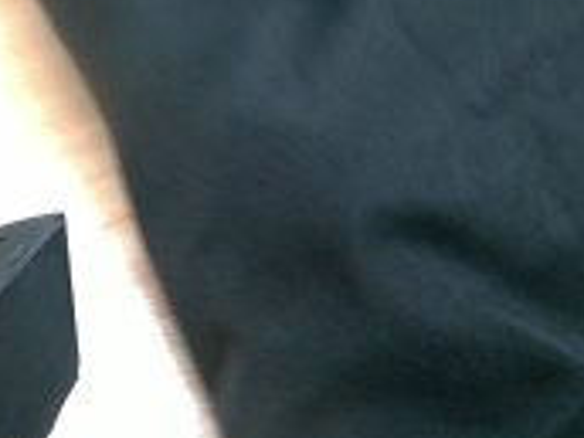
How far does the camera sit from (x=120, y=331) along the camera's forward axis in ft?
0.47

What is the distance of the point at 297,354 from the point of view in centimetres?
11.0

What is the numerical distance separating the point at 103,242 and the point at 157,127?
0.121ft

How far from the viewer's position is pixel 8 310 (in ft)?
0.26

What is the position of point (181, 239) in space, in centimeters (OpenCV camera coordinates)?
(-1.9, 0.3, 12.6)

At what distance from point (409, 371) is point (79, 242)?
0.259ft

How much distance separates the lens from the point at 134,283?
0.15 metres

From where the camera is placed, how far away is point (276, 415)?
108 mm

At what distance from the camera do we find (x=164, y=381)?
140 mm

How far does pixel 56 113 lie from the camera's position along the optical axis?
17.2 centimetres

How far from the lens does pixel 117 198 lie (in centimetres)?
16.1

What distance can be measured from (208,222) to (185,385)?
0.119ft

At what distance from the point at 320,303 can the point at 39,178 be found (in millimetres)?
80

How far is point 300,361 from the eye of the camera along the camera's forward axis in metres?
0.11

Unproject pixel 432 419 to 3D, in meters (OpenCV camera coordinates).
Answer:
(0.020, 0.028, 0.105)

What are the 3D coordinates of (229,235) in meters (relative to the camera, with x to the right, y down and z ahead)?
(-0.010, 0.003, 0.120)
